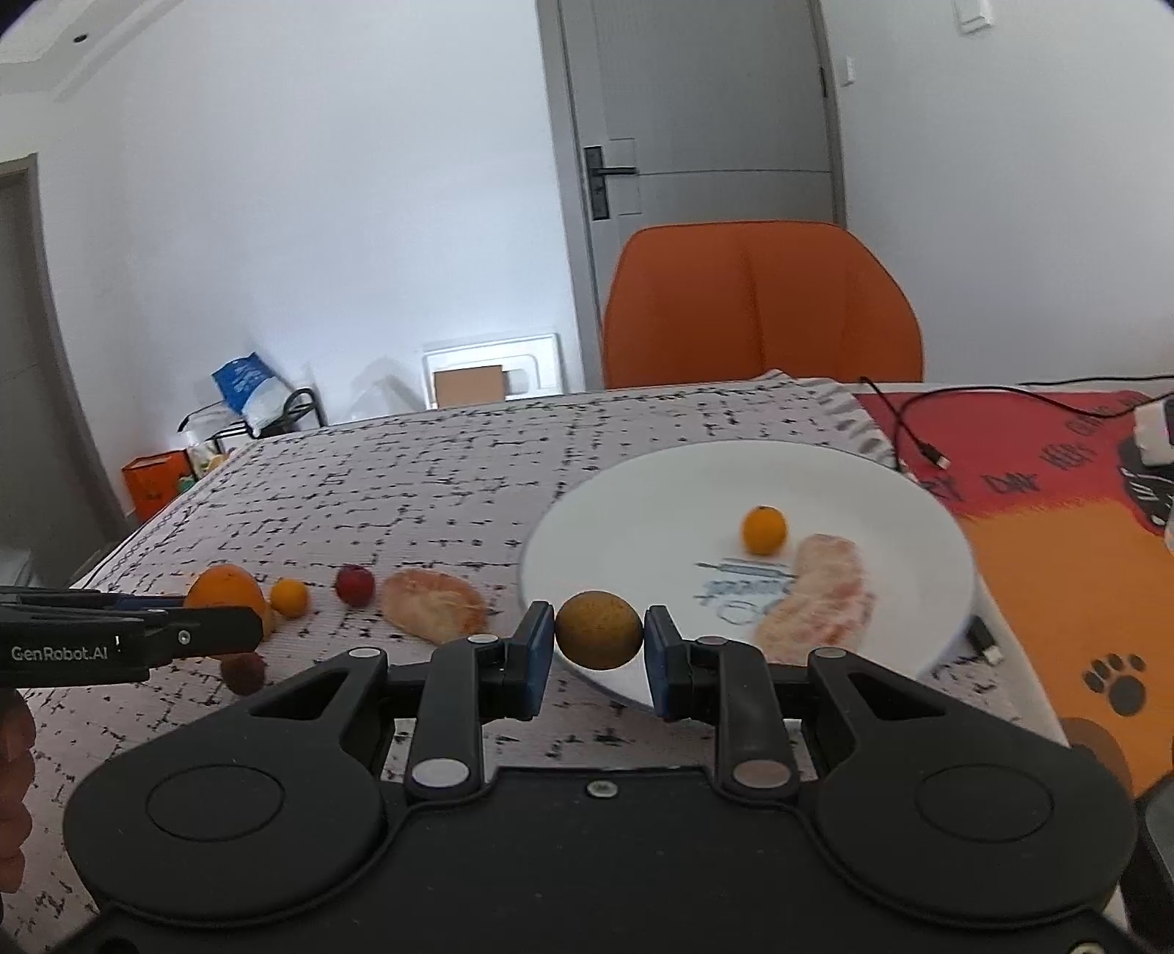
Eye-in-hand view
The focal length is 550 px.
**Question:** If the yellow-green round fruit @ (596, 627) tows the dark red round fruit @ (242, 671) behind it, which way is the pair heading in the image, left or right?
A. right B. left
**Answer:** A. right

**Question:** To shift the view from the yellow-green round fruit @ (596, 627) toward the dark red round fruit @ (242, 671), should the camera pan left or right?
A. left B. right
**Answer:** A. left

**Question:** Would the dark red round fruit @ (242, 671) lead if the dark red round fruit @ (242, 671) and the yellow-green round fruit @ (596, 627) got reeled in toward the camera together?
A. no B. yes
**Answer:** A. no

